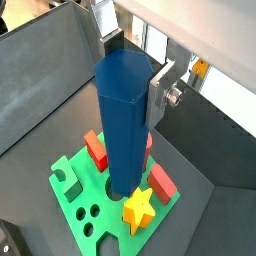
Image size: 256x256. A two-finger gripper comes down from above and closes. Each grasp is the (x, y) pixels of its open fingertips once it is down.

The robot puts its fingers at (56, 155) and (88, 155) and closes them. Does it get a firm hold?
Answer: No

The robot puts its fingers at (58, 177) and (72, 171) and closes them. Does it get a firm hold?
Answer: No

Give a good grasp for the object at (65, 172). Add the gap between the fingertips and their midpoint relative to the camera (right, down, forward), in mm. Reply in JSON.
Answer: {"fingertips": [[50, 178], [85, 180]], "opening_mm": 80, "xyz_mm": [-132, 90, 360]}

